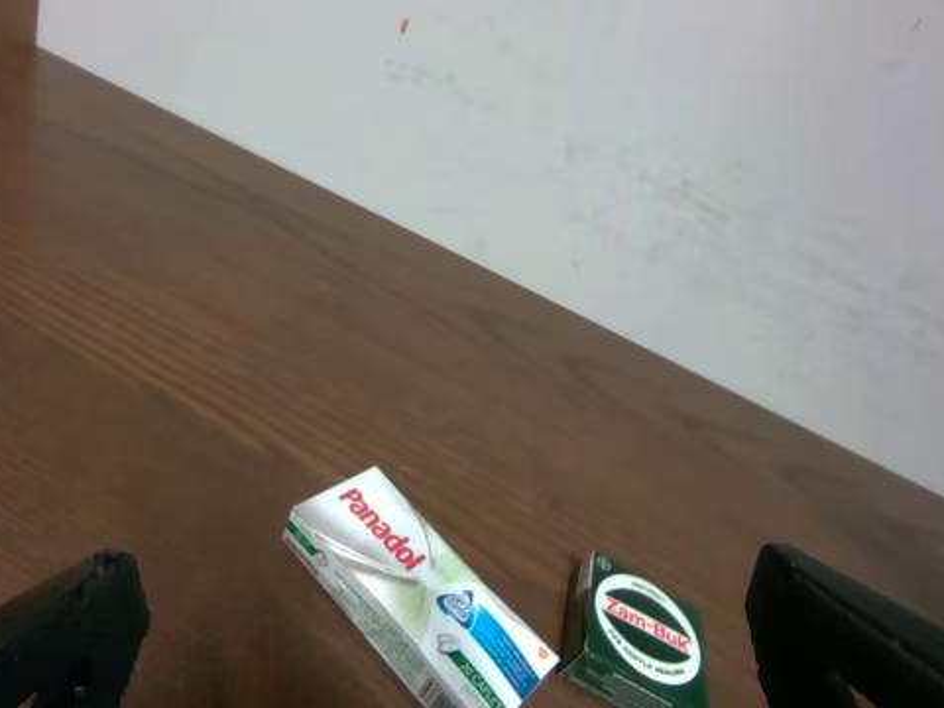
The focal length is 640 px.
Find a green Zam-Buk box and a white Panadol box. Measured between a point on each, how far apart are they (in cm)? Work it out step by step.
Green Zam-Buk box: at (634, 659), depth: about 28.0 cm
White Panadol box: at (469, 657), depth: about 24.5 cm
Offset across the image: about 7.7 cm
Depth offset = 28.0 - 24.5 = 3.5 cm
Straight-line distance = sqrt(offset across the image^2 + depth offset^2) = sqrt(7.7^2 + 3.5^2) = 8.5 cm
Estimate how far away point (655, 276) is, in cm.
57.1
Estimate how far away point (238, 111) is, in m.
0.612
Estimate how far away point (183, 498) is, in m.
0.291
